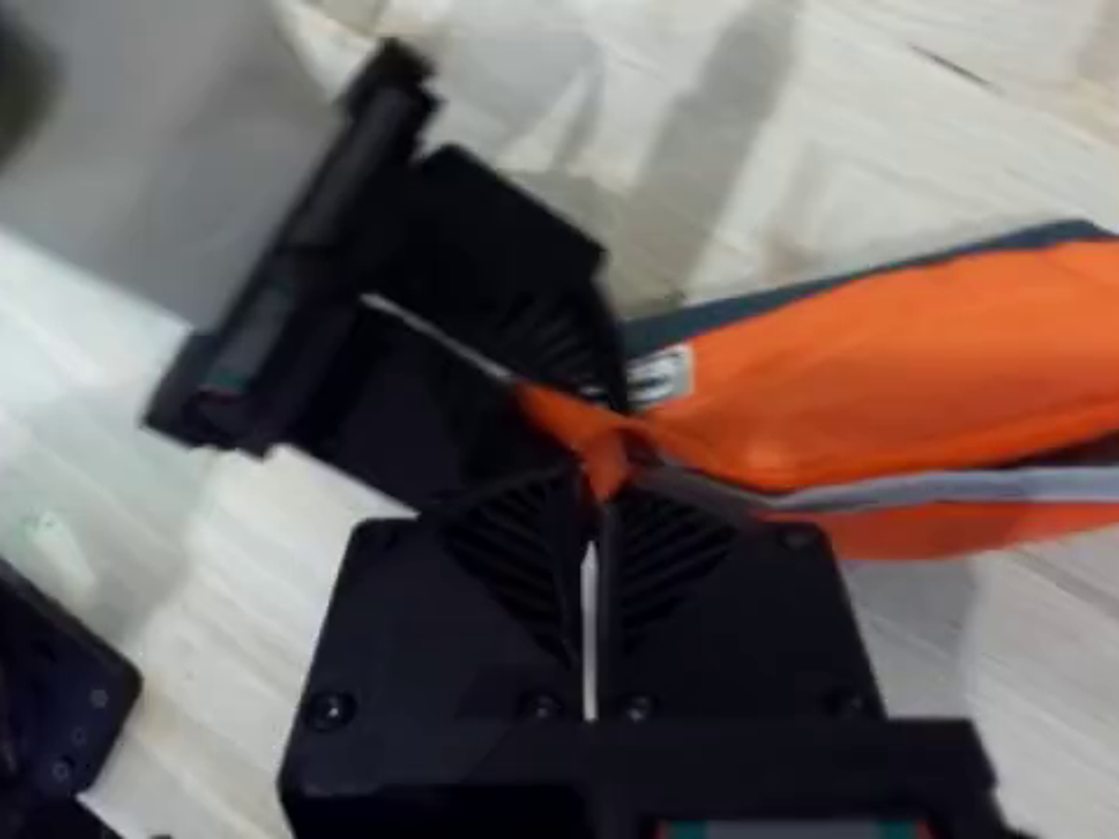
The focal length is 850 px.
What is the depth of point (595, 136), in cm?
32.8
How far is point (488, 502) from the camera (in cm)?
16.2
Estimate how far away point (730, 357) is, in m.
0.267
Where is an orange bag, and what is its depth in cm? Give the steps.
Position in the image: (905, 404)
Opposite edges: (878, 270), (937, 555)
Span in the image = sqrt((937 - 878)^2 + (555 - 270)^2) = 291 px
Real span: about 8.6 cm
Depth = focal length * real span / span in the image = 850 * 8.6 / 291 = 25.1 cm
